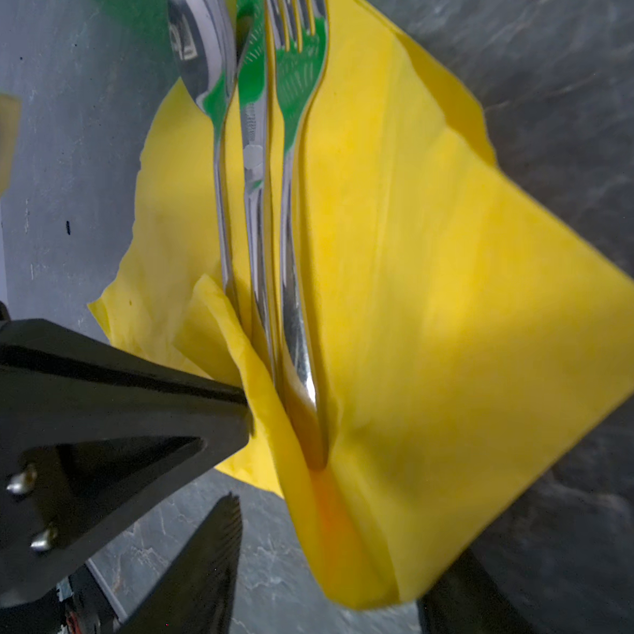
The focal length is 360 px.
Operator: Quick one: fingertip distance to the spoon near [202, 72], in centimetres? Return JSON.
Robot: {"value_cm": 14.6}
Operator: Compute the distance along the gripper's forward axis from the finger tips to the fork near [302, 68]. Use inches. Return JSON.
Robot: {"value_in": 2.8}
